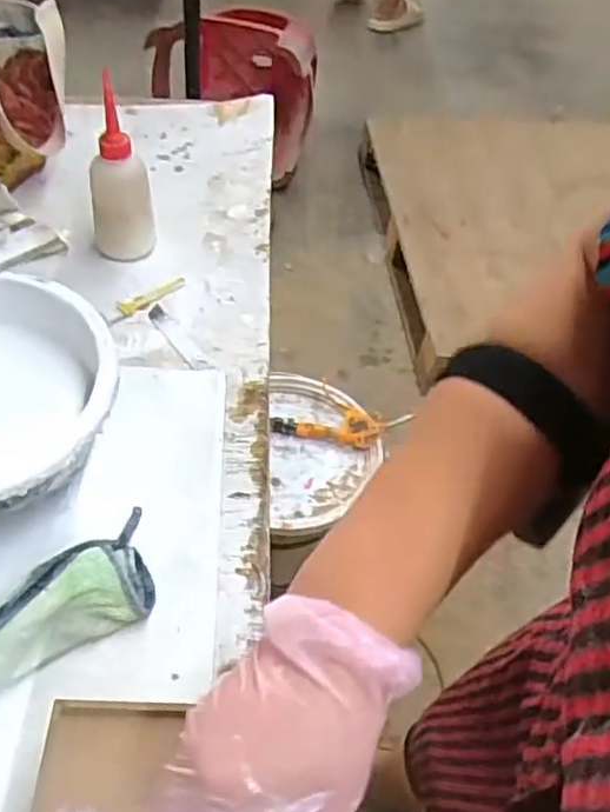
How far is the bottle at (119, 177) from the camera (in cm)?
68.7
